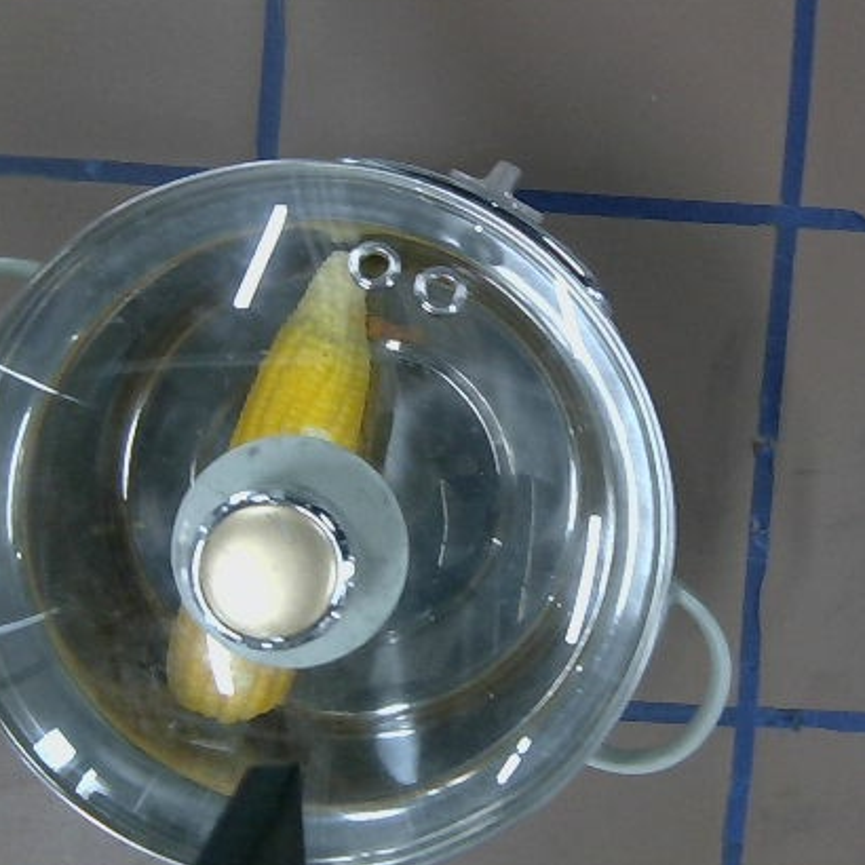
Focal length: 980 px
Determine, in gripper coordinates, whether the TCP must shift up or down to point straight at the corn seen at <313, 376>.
up

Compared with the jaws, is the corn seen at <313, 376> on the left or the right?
left

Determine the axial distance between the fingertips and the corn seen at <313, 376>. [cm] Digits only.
21.0

